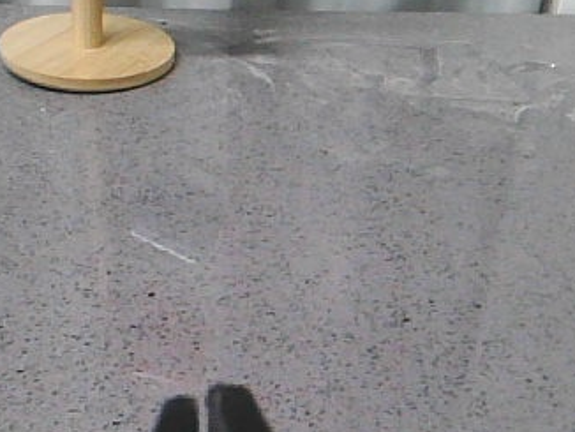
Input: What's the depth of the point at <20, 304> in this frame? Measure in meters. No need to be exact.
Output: Depth: 0.37 meters.
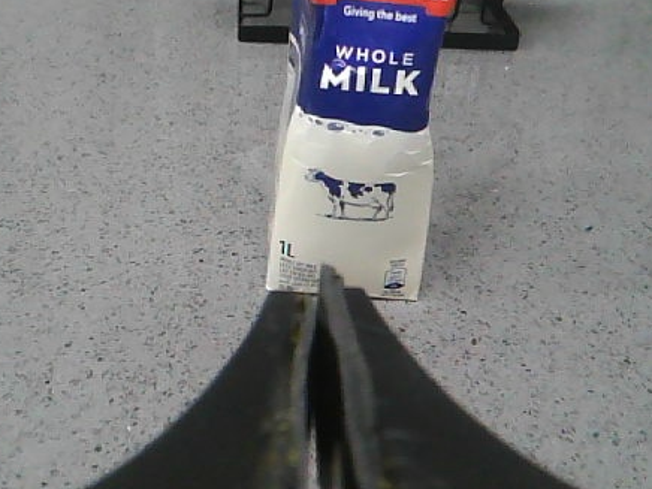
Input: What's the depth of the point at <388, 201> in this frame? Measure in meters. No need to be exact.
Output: Depth: 0.31 meters.
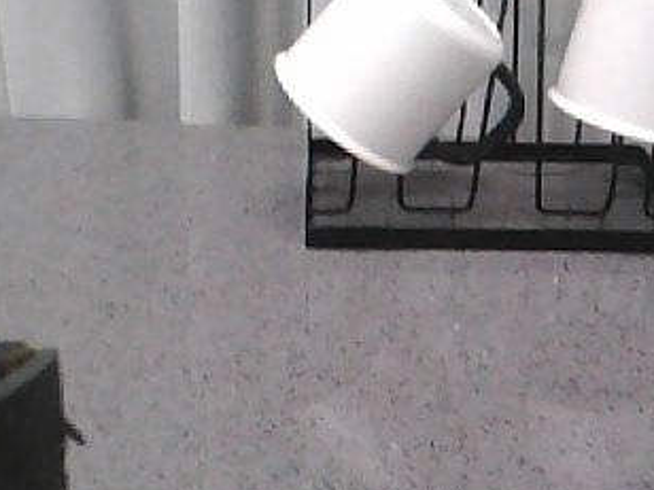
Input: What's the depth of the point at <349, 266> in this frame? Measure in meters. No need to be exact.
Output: Depth: 0.57 meters.
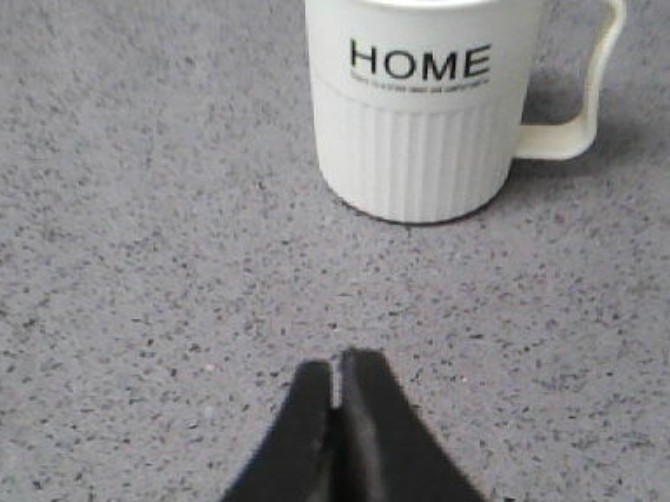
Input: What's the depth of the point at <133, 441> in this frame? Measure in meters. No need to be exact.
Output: Depth: 0.26 meters.
